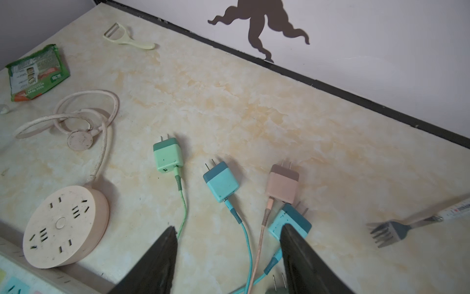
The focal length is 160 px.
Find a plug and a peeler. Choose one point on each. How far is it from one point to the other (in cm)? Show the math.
Plug: at (283, 178), depth ≈ 24.4 cm
Peeler: at (124, 40), depth ≈ 44.1 cm
Difference in the image plane ≈ 46.8 cm
Depth difference = 44.1 − 24.4 = 19.7 cm
Distance = √(difference in the image plane² + depth difference²) = √(46.8² + 19.7²) = 50.8 cm
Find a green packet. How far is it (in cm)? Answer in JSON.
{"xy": [38, 71], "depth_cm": 41.0}
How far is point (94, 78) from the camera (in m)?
0.398
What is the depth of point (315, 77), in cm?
37.5
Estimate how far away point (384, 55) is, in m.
0.290
